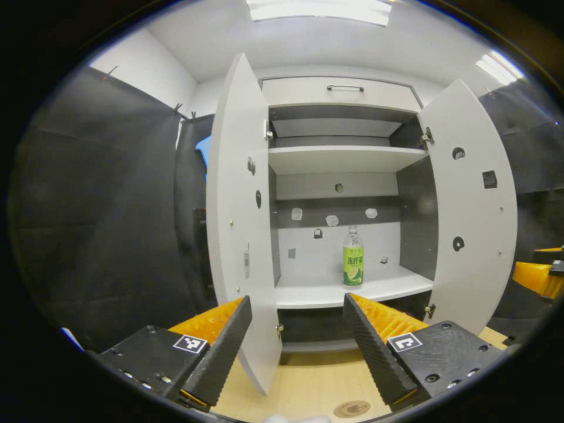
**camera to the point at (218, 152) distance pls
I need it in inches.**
roughly 7.1 inches

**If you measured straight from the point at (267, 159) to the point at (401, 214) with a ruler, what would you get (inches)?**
roughly 21.7 inches

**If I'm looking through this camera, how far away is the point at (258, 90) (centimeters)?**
roughly 33.3 centimeters

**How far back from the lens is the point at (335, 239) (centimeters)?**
roughly 65.3 centimeters

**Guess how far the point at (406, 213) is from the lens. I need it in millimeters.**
roughly 575 millimeters

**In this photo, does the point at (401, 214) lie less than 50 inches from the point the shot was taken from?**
yep

